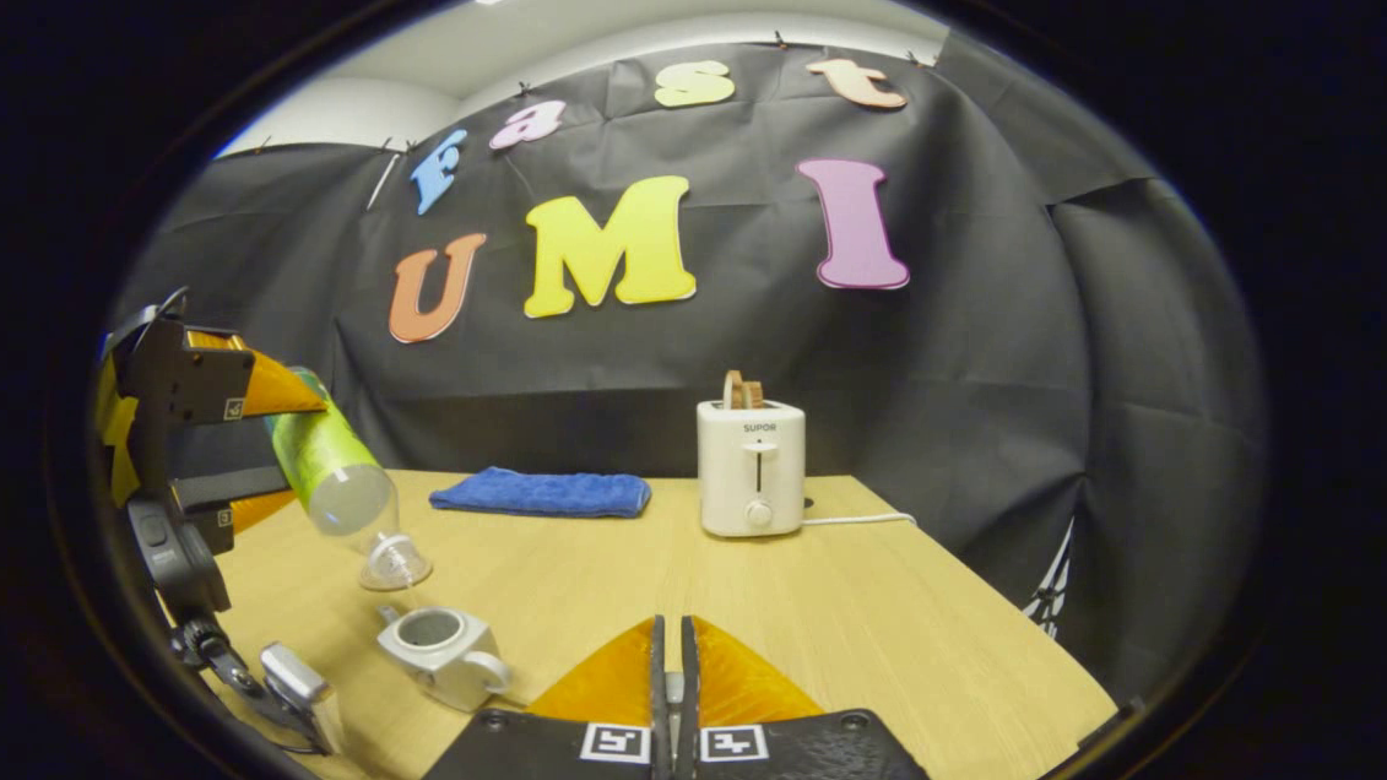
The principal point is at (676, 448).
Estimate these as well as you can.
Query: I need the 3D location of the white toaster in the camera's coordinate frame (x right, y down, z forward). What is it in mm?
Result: (77, -16, 421)
